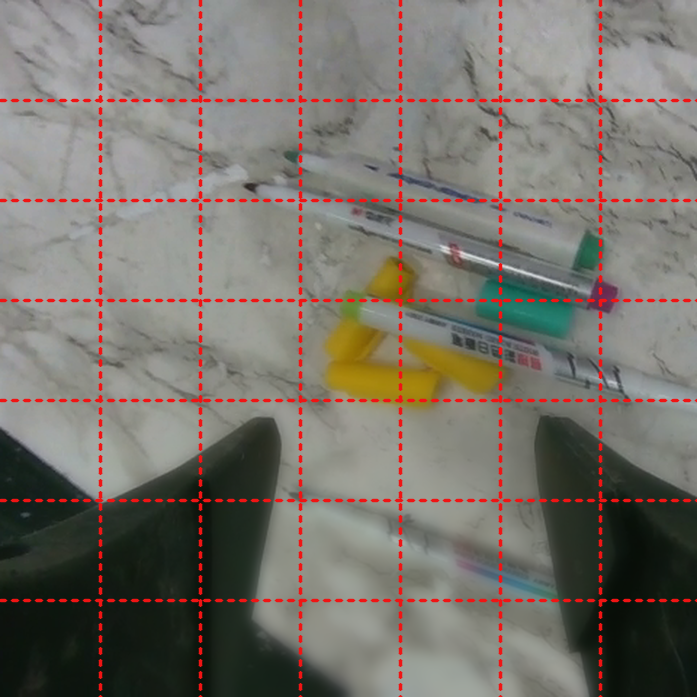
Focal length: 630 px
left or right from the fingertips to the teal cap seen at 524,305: Right
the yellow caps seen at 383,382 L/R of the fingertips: Left
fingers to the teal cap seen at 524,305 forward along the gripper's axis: 0.059m
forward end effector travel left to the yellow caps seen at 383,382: 0.053m
